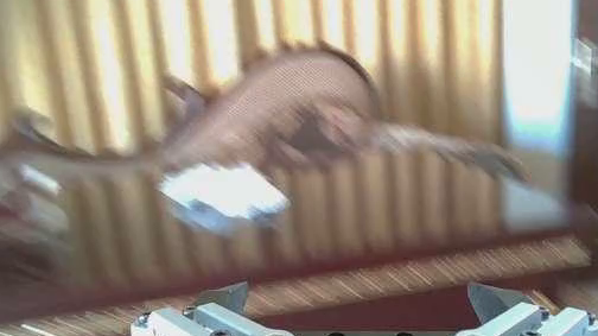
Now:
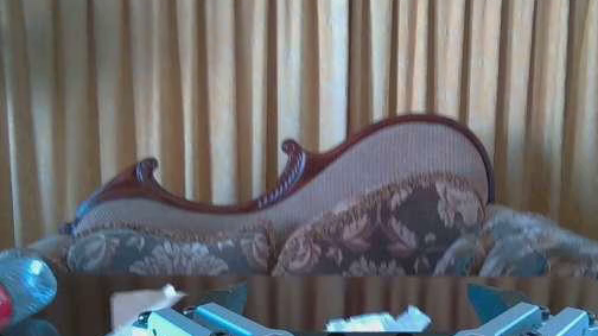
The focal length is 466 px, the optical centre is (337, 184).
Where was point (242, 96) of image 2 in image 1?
[127, 44]
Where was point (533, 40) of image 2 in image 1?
out of view
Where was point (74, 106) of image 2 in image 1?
out of view
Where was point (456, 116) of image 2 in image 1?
[342, 44]
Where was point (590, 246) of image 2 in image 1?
[448, 143]
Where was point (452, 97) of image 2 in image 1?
[339, 30]
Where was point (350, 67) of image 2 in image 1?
[235, 6]
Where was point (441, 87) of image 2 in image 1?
[327, 21]
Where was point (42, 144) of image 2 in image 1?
out of view
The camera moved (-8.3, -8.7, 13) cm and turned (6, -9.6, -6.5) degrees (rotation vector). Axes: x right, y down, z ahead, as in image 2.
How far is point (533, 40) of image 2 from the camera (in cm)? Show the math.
Match in image 1: out of view, so can't triangulate
Depth ~ 236.3 cm
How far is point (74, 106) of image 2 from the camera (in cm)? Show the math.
Match in image 1: out of view, so can't triangulate
Depth ~ 229.2 cm
